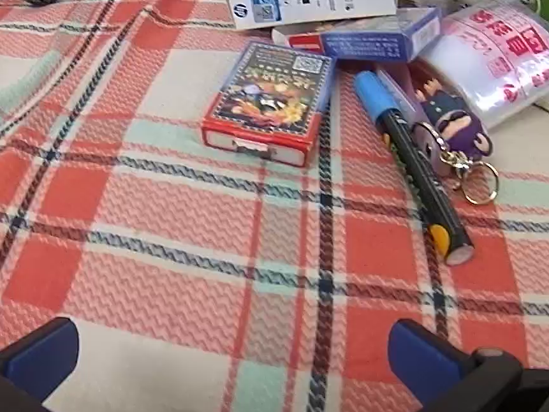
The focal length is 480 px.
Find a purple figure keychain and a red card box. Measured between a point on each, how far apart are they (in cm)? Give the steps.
Purple figure keychain: pixel (454, 125), depth ~ 22.7 cm
Red card box: pixel (268, 104), depth ~ 24.6 cm
Gap in the image plane ~ 9.8 cm
Depth gap = 24.6 - 22.7 = 1.9 cm
Distance = sqrt(gap in the image plane**2 + depth gap**2) = sqrt(9.8**2 + 1.9**2) = 10.0 cm
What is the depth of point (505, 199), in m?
0.21
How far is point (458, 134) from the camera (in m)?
0.23
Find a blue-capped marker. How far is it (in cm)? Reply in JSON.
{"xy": [413, 165], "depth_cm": 21.8}
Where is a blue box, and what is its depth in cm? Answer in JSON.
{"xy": [372, 41], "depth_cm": 25.3}
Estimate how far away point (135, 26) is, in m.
0.33
